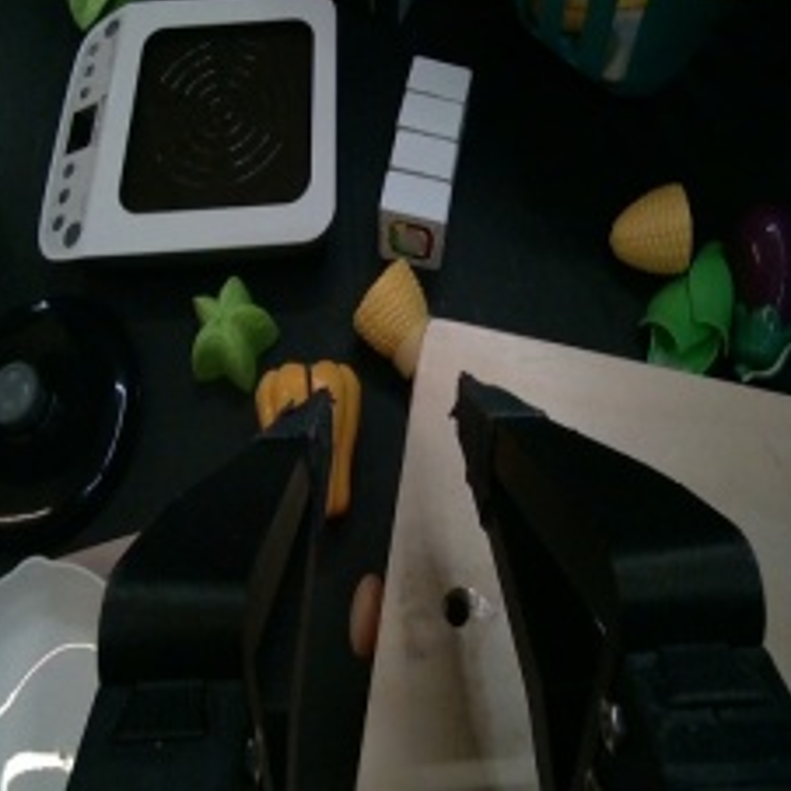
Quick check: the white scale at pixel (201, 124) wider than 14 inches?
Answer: No
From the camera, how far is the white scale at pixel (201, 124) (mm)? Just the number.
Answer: 330
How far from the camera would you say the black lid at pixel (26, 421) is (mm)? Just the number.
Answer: 274
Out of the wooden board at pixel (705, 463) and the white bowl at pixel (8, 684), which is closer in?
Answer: wooden board
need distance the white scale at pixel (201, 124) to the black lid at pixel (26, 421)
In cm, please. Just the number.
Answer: 16
